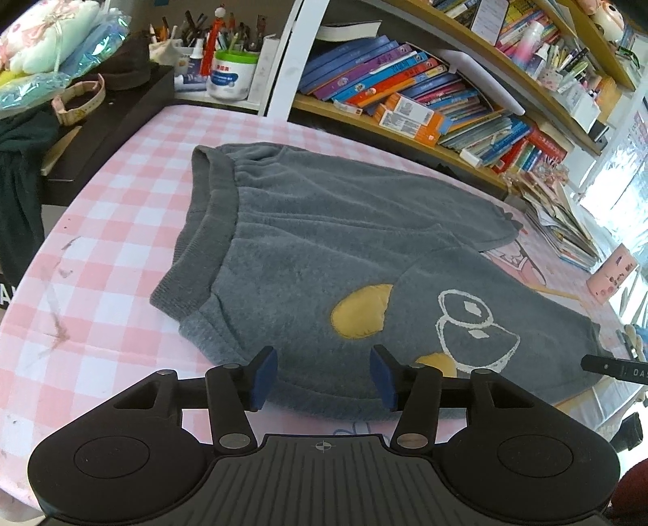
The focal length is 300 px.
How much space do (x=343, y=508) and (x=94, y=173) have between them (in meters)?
0.376

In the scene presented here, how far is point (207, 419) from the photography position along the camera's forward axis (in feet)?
0.489

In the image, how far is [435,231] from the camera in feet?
1.067

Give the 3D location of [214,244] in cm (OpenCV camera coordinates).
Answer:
(-8.0, -2.4, 20.9)

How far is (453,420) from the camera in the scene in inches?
7.80

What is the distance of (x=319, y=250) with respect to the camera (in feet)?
0.822

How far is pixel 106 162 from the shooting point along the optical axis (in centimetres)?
26.4

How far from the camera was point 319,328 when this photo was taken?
0.666ft

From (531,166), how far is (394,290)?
823 millimetres

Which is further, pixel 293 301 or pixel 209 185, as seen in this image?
pixel 209 185

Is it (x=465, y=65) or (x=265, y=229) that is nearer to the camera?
(x=265, y=229)

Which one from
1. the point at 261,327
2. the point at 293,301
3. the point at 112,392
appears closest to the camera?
the point at 112,392

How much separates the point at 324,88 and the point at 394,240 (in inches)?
16.98

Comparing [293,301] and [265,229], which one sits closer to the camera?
[293,301]

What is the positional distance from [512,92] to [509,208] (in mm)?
348

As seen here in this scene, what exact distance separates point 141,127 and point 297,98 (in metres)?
0.297

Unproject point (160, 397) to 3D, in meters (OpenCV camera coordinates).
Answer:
(-0.048, 0.035, 0.074)

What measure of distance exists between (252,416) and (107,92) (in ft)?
1.558

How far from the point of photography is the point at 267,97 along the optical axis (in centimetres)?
52.0

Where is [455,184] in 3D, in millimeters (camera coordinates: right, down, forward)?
(287, -208, 601)

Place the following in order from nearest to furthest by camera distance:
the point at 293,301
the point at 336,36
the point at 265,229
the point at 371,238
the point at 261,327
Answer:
the point at 261,327 < the point at 293,301 < the point at 265,229 < the point at 371,238 < the point at 336,36

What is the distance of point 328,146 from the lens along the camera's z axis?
0.480 meters

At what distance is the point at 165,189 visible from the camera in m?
0.268
